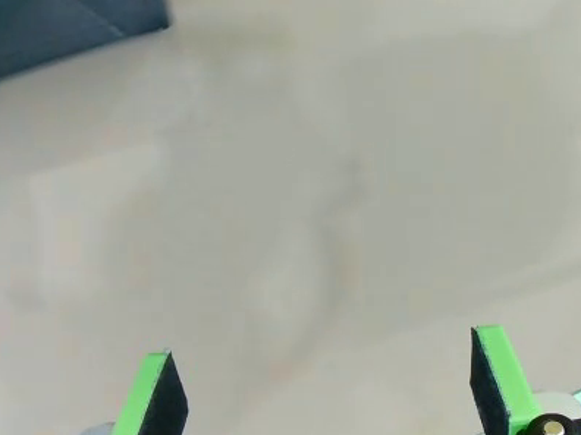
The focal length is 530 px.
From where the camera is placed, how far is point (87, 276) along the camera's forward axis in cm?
37.1

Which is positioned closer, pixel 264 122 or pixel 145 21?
pixel 145 21

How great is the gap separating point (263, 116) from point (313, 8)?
8.6 cm

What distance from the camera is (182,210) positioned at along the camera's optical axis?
0.373m

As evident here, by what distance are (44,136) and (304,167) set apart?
18.8 centimetres

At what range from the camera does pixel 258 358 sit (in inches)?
15.97

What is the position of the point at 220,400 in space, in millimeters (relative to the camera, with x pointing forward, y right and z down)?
(408, -57, 147)

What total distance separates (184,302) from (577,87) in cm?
37.1

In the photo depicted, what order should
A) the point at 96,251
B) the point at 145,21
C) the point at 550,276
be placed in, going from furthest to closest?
the point at 550,276, the point at 96,251, the point at 145,21

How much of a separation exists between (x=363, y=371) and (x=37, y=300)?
264 millimetres

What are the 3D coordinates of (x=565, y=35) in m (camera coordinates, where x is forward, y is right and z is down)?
(0.393, 0.233, -0.154)

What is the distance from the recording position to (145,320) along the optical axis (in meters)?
0.385

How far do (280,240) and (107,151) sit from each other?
14.0 cm

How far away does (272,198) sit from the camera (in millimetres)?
382

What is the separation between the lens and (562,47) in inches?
15.56

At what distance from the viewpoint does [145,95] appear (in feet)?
1.158

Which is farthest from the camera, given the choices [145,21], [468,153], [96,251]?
[468,153]

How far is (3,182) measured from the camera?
0.347 m

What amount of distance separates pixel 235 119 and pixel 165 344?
17.7 centimetres

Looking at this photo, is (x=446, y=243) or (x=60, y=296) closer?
(x=60, y=296)

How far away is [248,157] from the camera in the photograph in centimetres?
37.3

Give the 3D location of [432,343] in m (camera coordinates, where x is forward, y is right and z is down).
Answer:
(0.429, 0.118, 0.107)

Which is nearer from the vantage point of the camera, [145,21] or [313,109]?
[145,21]
